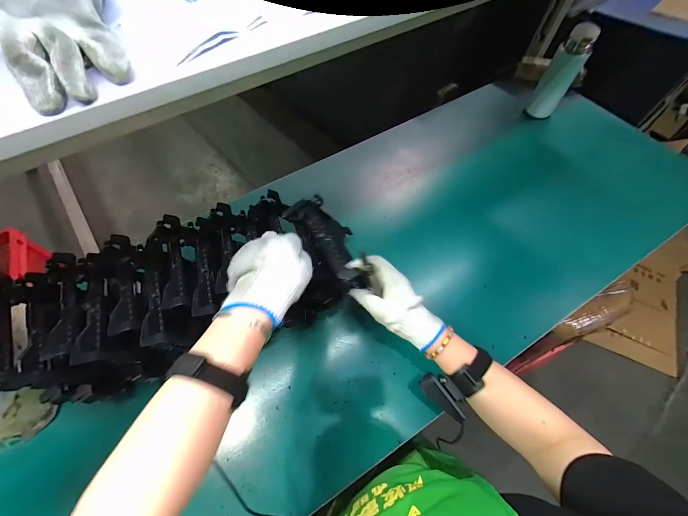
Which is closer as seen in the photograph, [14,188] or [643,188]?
[643,188]

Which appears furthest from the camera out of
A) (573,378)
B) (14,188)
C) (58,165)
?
(14,188)

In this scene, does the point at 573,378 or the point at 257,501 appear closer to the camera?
the point at 257,501

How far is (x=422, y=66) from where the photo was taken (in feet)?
2.98

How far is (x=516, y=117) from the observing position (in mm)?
777

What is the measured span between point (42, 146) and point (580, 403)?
5.998 ft

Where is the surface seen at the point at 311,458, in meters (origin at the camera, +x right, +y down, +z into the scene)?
(-0.050, 0.314, 0.453)

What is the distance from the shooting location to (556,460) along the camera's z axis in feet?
1.11

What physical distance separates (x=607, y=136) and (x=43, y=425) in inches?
47.06

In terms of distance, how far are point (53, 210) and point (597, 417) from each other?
282.5 cm

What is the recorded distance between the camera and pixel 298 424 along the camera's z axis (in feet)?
1.55

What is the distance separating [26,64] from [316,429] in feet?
1.74

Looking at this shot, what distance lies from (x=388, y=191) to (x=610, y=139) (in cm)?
47.6

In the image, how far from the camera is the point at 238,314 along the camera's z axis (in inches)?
11.67

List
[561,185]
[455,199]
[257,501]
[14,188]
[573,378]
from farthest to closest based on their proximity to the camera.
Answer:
[14,188]
[573,378]
[455,199]
[561,185]
[257,501]

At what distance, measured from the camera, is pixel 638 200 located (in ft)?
1.82

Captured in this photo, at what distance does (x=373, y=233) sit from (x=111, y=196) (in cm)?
191.3

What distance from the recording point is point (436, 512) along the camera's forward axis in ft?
0.82

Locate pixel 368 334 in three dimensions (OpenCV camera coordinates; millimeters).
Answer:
(44, 142, 537)

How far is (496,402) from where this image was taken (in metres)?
0.38

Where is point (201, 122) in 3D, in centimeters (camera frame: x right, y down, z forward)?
(-93.5, -88.7, 190.8)

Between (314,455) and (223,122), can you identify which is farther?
(223,122)

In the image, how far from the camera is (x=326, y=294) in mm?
502
